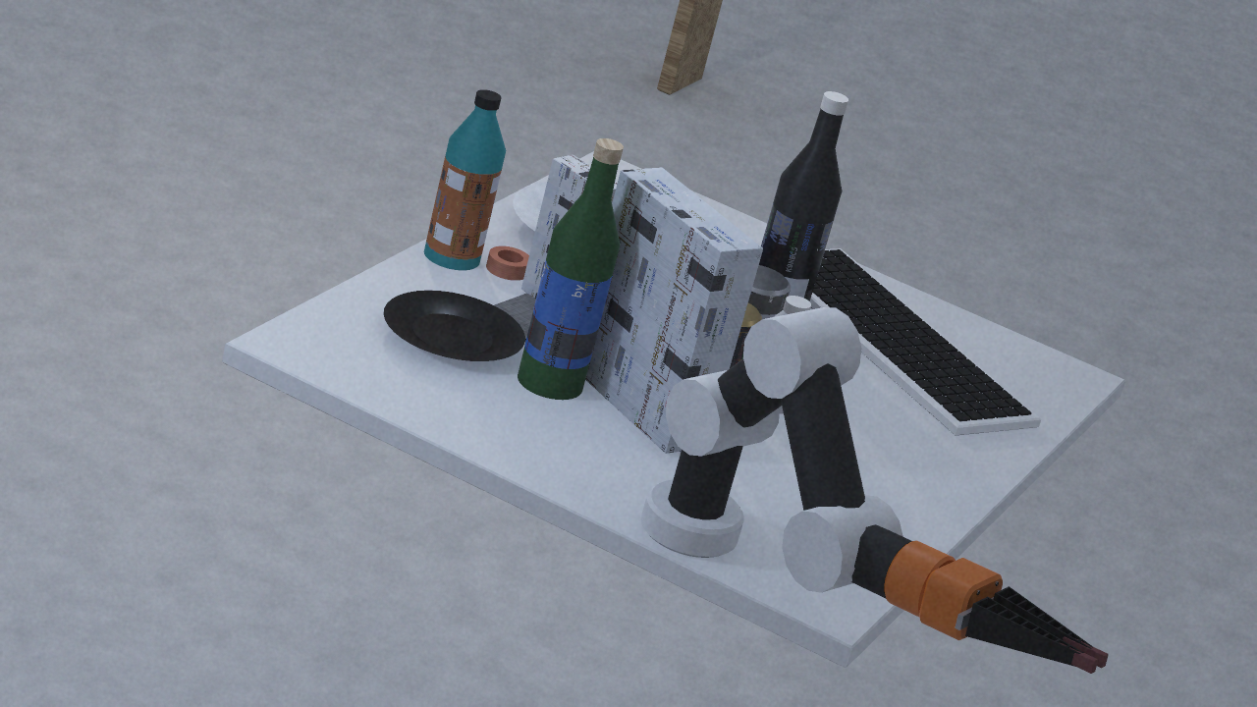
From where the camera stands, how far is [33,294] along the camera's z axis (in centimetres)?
461.2

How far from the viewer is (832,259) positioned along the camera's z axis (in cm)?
371.7

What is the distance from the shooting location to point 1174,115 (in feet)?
21.725

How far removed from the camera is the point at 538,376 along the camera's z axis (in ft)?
10.607

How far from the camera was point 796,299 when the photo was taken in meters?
3.311

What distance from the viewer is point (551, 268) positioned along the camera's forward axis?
318.6 cm

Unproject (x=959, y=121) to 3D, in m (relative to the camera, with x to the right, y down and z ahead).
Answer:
(0.719, -0.504, 6.266)

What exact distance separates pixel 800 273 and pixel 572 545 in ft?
3.141

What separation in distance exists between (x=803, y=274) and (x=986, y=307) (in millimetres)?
1994

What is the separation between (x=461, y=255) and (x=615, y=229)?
1.126 feet

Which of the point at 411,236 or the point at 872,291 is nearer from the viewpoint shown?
the point at 872,291

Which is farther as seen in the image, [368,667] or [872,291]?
[368,667]

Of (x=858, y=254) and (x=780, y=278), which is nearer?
(x=780, y=278)

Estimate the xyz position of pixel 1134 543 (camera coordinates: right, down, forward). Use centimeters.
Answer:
(83.0, 31.2, 473.5)

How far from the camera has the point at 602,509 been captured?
10.009 feet

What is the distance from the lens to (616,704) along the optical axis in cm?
396.7

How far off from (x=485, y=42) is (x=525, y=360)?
9.396 ft
